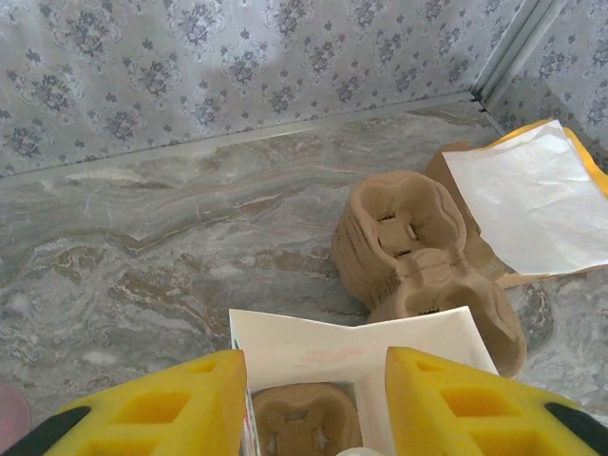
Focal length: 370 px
quick check: the brown cup carrier at (304, 418) or the white-and-yellow sheet at (541, 199) closer to cam?

The brown cup carrier

If I'm looking through this camera, how far away is pixel (258, 194)?

51.6 centimetres

Report the depth difference of pixel (345, 99) with respect to pixel (87, 114).

16.0 centimetres

What is the distance between the camera and pixel (593, 147)?

60.2 centimetres

Pixel (248, 137) is less than 90 centimetres from camera, true? Reply YES or NO.

YES

Estimate how far from the lens pixel (581, 407) is.

42.5 centimetres

In three-dimensional space, how far apart are the brown cup carrier at (304, 418) and the white-and-yellow sheet at (541, 199)?

43.4 centimetres

